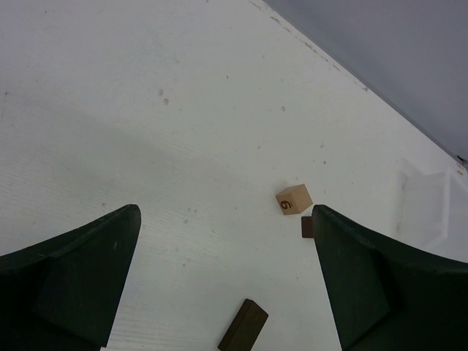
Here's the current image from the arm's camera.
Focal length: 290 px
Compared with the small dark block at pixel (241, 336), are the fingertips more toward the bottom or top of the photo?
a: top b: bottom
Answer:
a
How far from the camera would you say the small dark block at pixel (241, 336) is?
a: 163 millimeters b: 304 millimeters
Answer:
b
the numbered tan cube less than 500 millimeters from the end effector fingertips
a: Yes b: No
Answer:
a
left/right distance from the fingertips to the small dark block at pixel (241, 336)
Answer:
Right by 11 millimeters.
